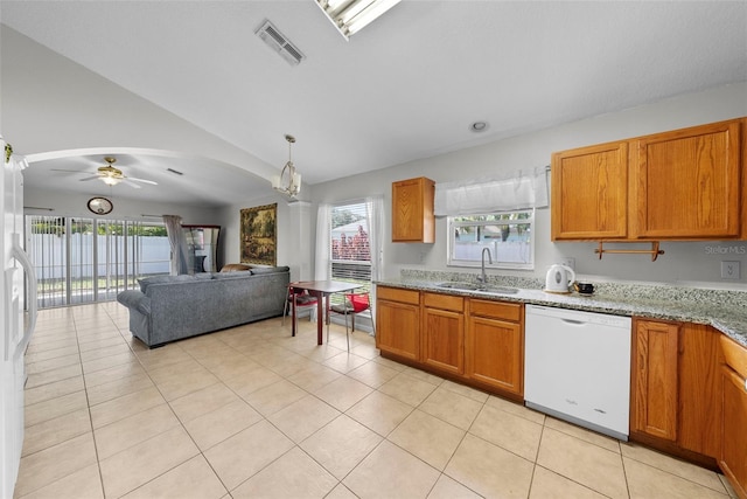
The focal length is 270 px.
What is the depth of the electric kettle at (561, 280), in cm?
225.6
